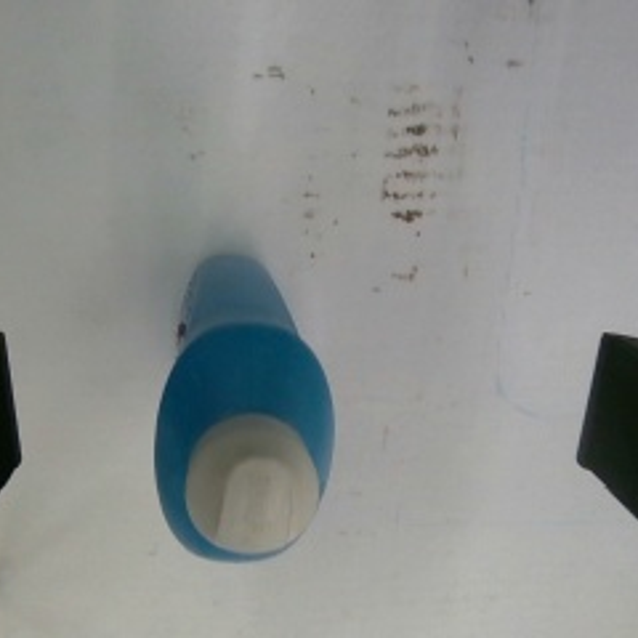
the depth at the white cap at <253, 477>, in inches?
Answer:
I'd estimate 5.1 inches.
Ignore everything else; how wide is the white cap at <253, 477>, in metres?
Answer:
Somewhere near 0.031 metres.
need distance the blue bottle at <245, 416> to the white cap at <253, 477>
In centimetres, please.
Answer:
That's roughly 2.0 centimetres.
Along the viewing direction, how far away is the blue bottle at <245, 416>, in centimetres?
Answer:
Looks like 14.6 centimetres.
